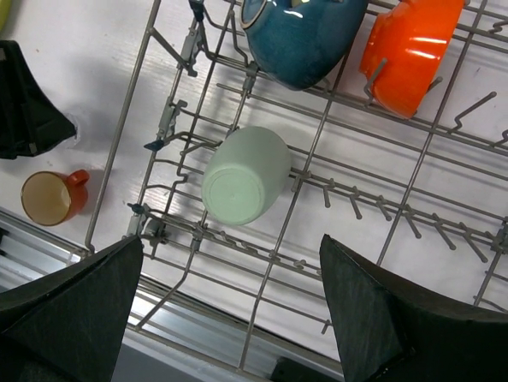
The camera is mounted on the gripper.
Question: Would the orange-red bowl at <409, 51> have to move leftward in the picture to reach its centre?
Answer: yes

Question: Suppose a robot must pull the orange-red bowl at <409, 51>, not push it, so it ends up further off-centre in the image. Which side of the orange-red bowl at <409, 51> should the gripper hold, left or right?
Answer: right

